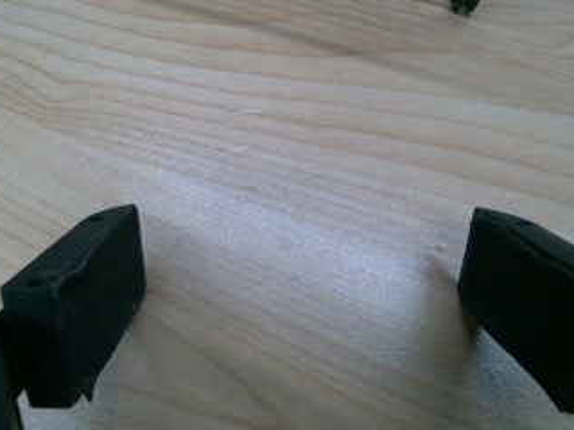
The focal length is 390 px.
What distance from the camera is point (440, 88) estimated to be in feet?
0.443

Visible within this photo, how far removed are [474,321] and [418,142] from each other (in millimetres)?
56

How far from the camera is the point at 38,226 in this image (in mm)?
107

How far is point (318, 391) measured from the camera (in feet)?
0.301

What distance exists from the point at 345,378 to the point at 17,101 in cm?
13.4

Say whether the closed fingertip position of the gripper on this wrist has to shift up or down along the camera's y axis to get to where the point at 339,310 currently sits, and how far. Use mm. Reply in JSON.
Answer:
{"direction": "down", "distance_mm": 18}

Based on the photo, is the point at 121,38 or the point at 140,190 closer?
the point at 140,190

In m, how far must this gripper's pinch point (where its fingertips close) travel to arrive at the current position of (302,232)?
0.004

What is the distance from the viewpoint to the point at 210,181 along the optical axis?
11.5cm

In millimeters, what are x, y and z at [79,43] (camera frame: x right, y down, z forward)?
(-76, -63, 139)

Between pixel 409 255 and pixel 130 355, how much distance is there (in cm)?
7.7

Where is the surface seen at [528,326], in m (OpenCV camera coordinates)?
(0.044, 0.021, 0.074)

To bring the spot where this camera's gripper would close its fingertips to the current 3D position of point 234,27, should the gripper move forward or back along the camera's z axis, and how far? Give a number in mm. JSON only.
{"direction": "forward", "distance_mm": 32}

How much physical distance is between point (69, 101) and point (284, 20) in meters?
0.083

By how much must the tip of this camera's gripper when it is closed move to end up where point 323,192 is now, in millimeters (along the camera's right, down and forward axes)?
(7, -13, 3)

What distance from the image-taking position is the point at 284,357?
0.311 feet

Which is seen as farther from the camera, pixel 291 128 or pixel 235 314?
pixel 291 128

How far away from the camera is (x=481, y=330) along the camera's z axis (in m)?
0.100

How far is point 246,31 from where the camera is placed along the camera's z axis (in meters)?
0.144

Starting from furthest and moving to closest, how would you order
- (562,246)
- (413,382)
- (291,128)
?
(291,128)
(413,382)
(562,246)

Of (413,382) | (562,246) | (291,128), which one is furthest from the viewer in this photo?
(291,128)

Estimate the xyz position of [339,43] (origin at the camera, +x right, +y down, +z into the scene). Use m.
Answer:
(0.019, -0.063, 0.143)

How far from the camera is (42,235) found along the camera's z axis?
106 mm

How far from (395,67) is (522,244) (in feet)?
0.283

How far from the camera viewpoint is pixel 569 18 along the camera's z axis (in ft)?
0.503

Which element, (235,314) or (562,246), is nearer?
(562,246)
